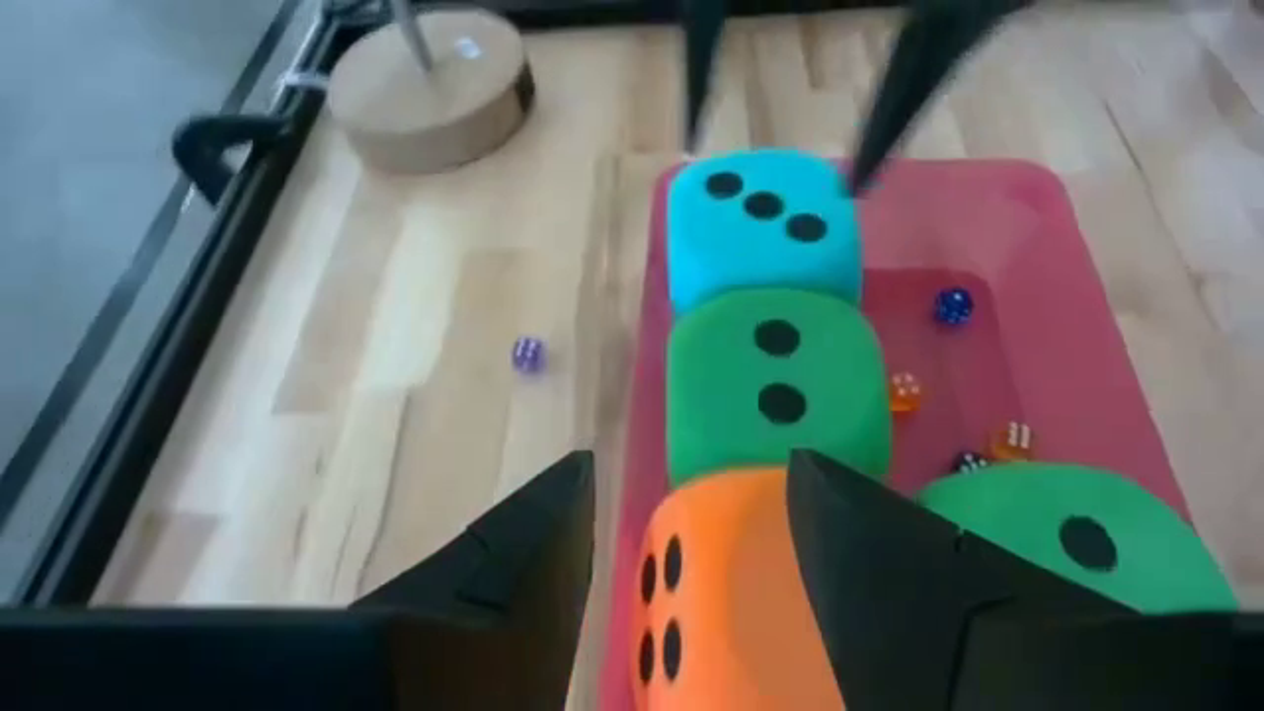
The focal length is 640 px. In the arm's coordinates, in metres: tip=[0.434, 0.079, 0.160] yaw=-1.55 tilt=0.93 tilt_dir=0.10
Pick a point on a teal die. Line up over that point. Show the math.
Teal die: at (761, 208)
Where the gripper would land: (706, 586)
Offset right in the picture ~ 0.032 m
Offset up in the picture ~ 0.157 m
Picture right, in the arm's axes = (cos(yaw), sin(yaw)) = (cos(-1.55), sin(-1.55)) = (0.021, -1.000)
Picture up, in the arm's axes = (-sin(yaw), cos(yaw)) = (1.000, 0.021)
Move = offset right * picture right + offset up * picture up = 0.032 * (0.021, -1.000) + 0.157 * (1.000, 0.021) = (0.158, -0.029) m
New position = tip + move = (0.434, 0.079) + (0.158, -0.029) = (0.592, 0.050) m
Length of the move = sqrt(0.158**2 + (-0.029)**2) = 0.161 m
Lined up already (within 0.02 m)? 0.161 >= 0.02, so no
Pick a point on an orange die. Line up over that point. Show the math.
Orange die: at (725, 638)
Where the gripper would land: (706, 586)
Offset right in the picture ~ 0.005 m
Offset up in the picture ~ -0.014 m
Picture right, in the arm's axes = (cos(yaw), sin(yaw)) = (cos(-1.55), sin(-1.55)) = (0.021, -1.000)
Picture up, in the arm's axes = (-sin(yaw), cos(yaw)) = (1.000, 0.021)
Move = offset right * picture right + offset up * picture up = 0.005 * (0.021, -1.000) + (-0.014) * (1.000, 0.021) = (-0.014, -0.005) m
New position = tip + move = (0.434, 0.079) + (-0.014, -0.005) = (0.420, 0.074) m
Length of the move = sqrt((-0.014)**2 + (-0.005)**2) = 0.015 m
Lined up already (within 0.02 m)? 0.015 < 0.02, so yes
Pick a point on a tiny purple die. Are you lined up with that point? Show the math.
Tiny purple die: at (528, 346)
Where the gripper would land: (706, 586)
Offset right in the picture ~ -0.085 m
Offset up in the picture ~ 0.143 m
Picture right, in the arm's axes = (cos(yaw), sin(yaw)) = (cos(-1.55), sin(-1.55)) = (0.021, -1.000)
Picture up, in the arm's axes = (-sin(yaw), cos(yaw)) = (1.000, 0.021)
Move = offset right * picture right + offset up * picture up = -0.085 * (0.021, -1.000) + 0.143 * (1.000, 0.021) = (0.141, 0.088) m
New position = tip + move = (0.434, 0.079) + (0.141, 0.088) = (0.575, 0.167) m
Length of the move = sqrt(0.141**2 + 0.088**2) = 0.166 m
Lined up (within 0.02 m)? 0.166 >= 0.02, so no
